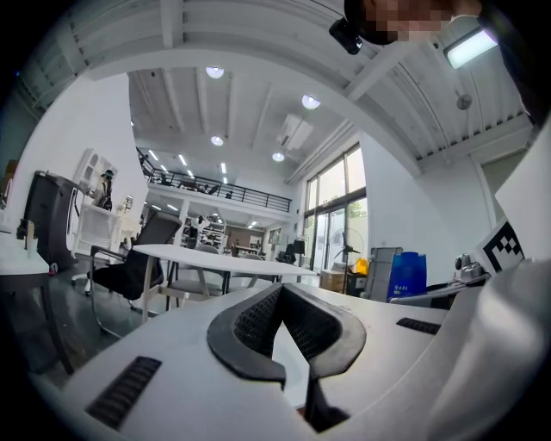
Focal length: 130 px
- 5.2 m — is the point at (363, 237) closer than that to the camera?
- Yes.
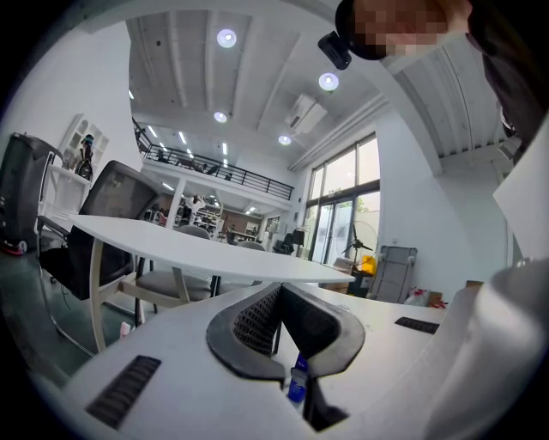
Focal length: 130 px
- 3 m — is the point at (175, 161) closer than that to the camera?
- No.
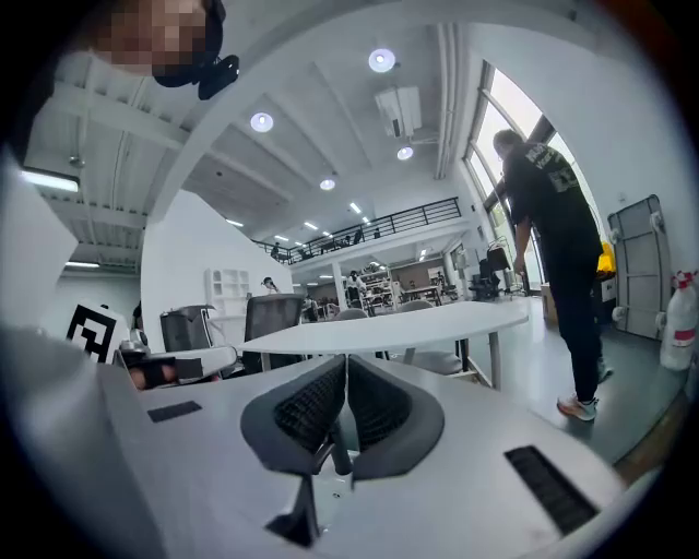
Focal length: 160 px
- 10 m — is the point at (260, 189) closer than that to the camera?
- Yes.
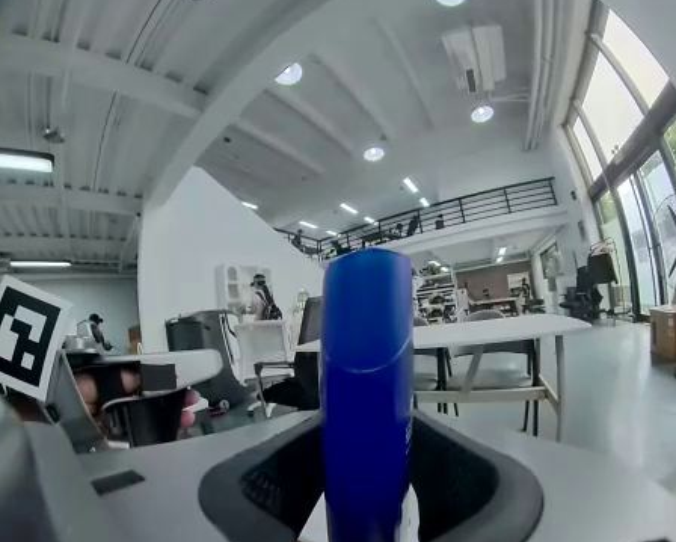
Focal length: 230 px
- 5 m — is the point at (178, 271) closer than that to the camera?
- Yes.
